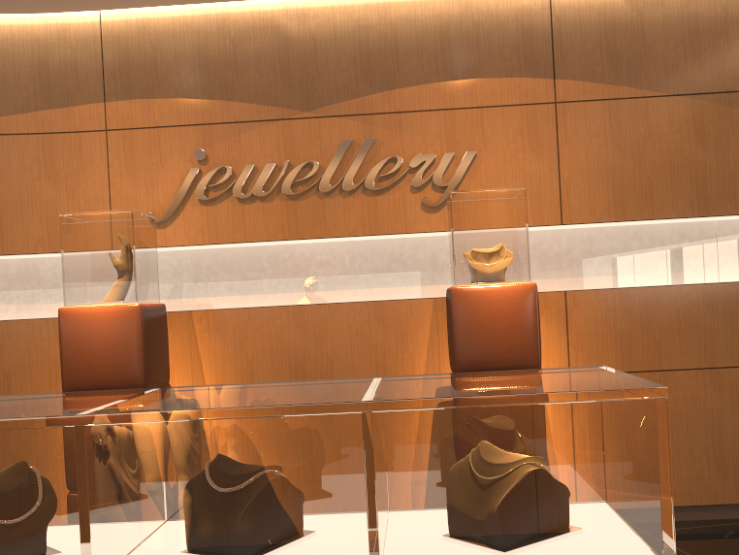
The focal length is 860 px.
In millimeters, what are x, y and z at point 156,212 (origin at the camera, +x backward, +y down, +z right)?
(-5387, -406, -1324)

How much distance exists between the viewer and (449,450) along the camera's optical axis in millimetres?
1791

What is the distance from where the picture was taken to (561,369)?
91.5 inches

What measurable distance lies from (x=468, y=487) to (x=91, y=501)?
0.80m

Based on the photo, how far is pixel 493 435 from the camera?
1.79 meters

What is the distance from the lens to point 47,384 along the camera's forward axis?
536 centimetres

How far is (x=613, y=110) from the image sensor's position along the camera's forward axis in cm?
526

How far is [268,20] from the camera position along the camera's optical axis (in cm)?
539

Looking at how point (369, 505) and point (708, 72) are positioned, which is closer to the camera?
point (369, 505)

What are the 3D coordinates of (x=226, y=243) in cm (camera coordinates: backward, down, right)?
(-536, -21, -89)

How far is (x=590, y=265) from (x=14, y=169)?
360 cm

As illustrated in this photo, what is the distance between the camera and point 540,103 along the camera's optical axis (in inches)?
208

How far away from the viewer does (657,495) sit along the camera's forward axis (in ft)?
5.79

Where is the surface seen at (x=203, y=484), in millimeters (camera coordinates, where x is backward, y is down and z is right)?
(-1816, 440, -353)

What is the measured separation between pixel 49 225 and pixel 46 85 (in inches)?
34.2

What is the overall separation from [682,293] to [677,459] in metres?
1.01

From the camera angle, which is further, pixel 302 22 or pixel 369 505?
pixel 302 22

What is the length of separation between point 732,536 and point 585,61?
9.59ft

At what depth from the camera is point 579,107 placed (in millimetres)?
5265

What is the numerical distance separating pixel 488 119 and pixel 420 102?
0.43m
